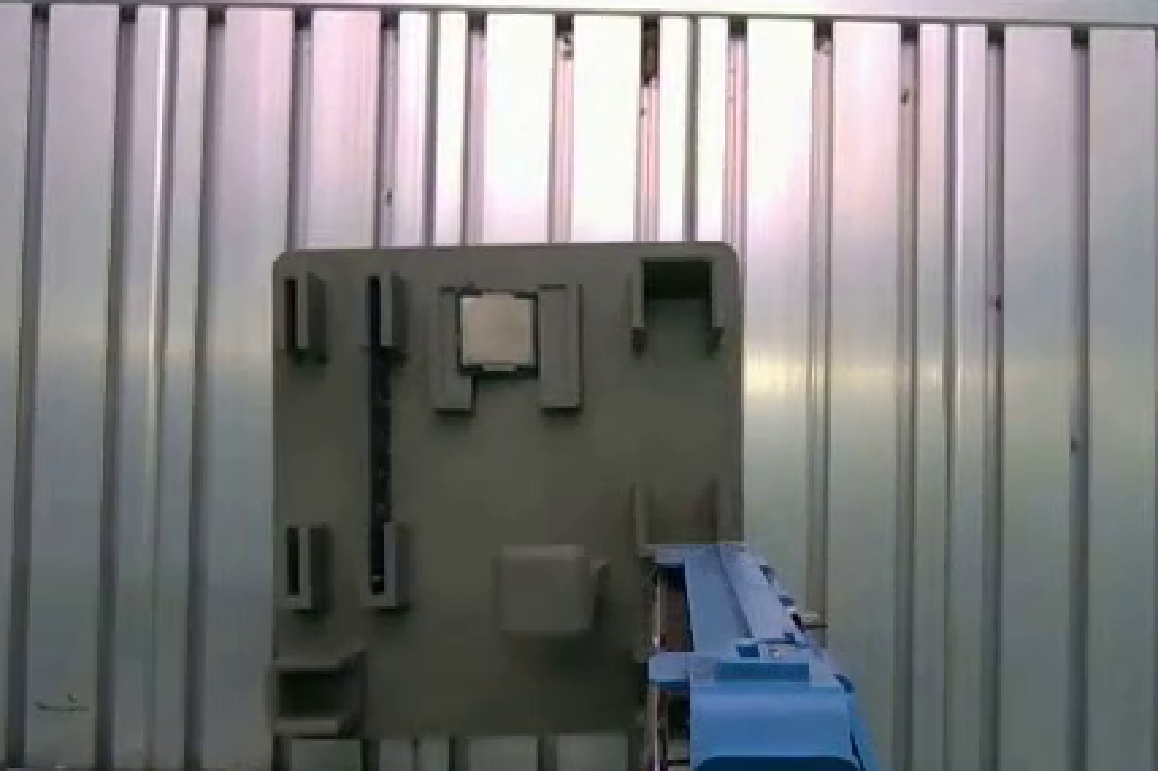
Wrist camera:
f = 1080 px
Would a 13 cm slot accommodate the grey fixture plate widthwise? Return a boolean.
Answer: False
